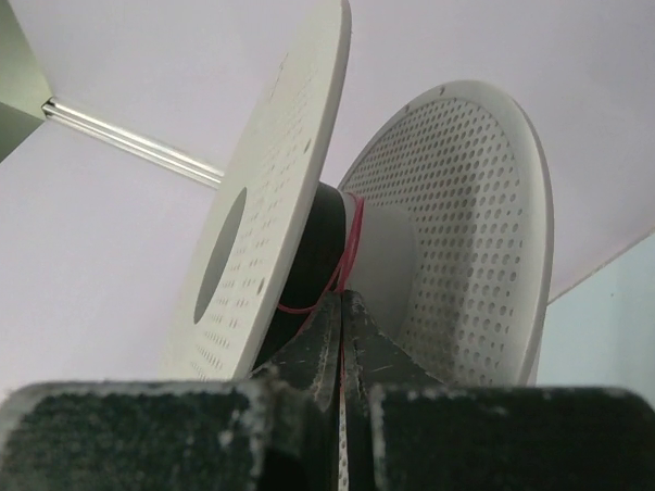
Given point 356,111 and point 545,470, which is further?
point 356,111

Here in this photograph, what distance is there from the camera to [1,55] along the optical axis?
1031 mm

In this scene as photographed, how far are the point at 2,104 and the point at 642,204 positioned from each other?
4.244 feet

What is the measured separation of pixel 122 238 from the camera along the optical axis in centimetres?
76.4

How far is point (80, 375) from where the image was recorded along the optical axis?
0.65 meters

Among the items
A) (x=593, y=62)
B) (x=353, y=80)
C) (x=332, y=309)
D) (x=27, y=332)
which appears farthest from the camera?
(x=27, y=332)

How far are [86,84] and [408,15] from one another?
0.59 metres

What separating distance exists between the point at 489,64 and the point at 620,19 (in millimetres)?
126

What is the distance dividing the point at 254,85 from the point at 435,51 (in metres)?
0.26

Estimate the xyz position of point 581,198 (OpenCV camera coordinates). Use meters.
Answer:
(0.328, -0.061, 0.589)

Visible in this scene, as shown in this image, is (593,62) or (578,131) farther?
(578,131)

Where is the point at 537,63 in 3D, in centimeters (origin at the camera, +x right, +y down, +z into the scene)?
(22.0, -19.0, 48.1)

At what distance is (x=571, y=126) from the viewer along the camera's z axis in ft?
1.70

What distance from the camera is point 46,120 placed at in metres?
0.86

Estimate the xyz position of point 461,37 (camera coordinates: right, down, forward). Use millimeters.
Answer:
(142, -220, 491)

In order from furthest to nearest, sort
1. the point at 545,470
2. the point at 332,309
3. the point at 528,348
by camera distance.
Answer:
the point at 332,309 > the point at 528,348 > the point at 545,470

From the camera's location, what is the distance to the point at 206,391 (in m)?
0.03

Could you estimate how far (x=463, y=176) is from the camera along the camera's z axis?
0.493 ft

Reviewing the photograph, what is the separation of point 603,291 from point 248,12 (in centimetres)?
57.9

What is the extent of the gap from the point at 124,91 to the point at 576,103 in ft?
2.22

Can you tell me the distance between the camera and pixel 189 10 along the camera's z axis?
596mm

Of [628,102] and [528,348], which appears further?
[628,102]

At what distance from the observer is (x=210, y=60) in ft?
2.13
